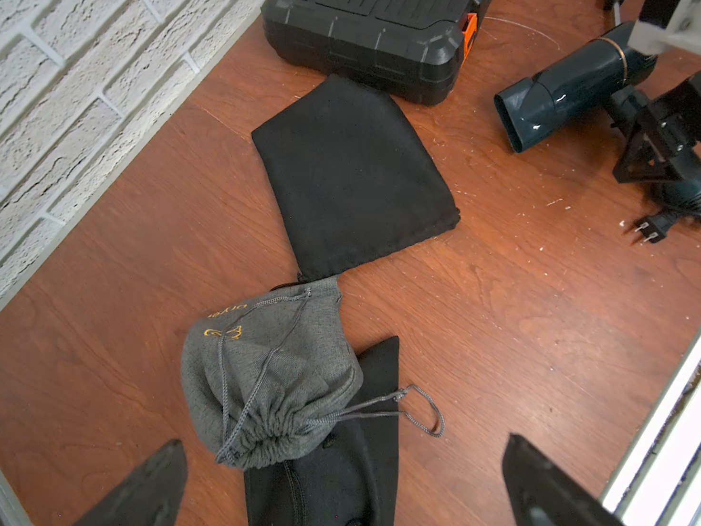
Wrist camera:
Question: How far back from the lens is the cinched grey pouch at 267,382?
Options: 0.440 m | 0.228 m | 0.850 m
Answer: 0.228 m

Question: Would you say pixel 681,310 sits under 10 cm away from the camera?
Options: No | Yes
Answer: No

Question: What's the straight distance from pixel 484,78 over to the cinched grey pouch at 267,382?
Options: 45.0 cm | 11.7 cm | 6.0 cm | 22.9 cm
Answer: 45.0 cm

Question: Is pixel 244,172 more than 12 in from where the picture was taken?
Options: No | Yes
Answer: Yes

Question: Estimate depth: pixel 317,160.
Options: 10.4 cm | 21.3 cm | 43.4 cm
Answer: 43.4 cm

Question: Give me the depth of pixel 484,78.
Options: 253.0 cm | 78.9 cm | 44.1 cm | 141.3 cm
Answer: 44.1 cm

